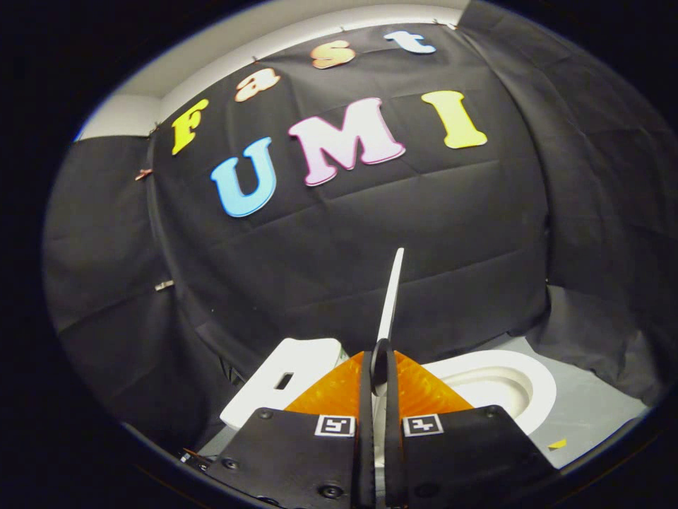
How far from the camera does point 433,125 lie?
62.3 centimetres

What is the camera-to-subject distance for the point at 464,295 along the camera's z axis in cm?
72.0

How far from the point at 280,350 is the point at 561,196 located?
107.4 centimetres

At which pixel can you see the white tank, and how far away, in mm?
(283, 386), 379 mm

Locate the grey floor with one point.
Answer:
(587, 410)

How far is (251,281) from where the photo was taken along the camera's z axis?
0.877m

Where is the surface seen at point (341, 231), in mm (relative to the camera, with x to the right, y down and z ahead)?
(7, -86, 757)

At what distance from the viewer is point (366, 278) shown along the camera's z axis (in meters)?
0.776

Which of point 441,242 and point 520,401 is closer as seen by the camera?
point 520,401

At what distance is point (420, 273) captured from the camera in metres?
0.731

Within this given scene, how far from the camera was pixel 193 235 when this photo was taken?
90.1 centimetres

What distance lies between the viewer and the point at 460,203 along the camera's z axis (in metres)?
0.655

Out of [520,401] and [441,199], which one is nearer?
[520,401]

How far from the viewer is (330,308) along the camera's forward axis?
0.835m

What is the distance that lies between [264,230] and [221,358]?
0.772m

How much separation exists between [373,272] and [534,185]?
70.9cm

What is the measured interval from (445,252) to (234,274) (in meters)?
0.809

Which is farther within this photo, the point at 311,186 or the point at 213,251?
the point at 213,251

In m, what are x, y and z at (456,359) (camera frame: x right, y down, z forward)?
(0.260, 0.279, 0.431)
